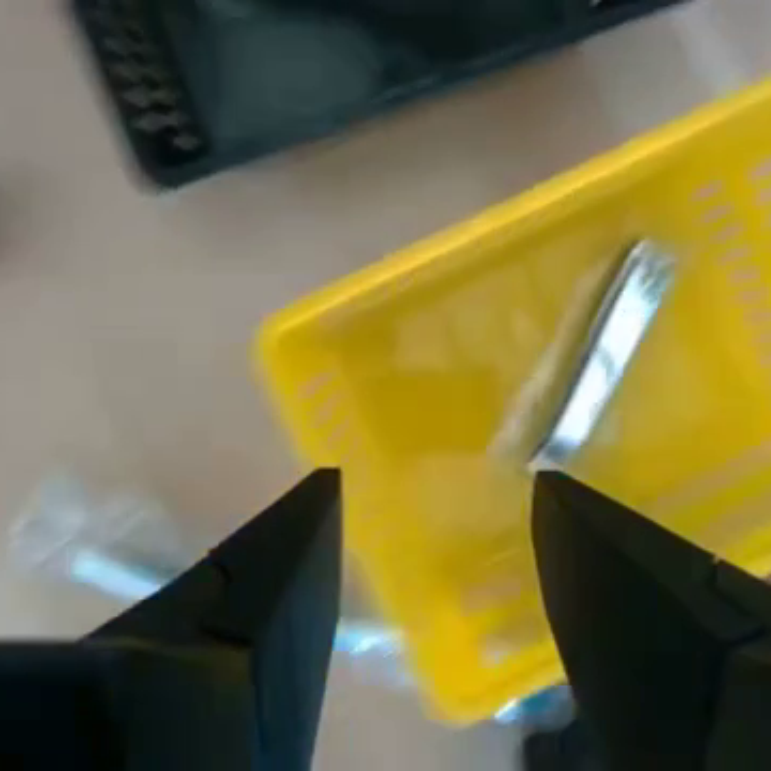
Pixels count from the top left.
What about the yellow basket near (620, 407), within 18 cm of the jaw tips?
Yes
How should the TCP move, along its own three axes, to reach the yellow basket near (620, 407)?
6.7 cm to the right / 3.1 cm down / 11.3 cm forward
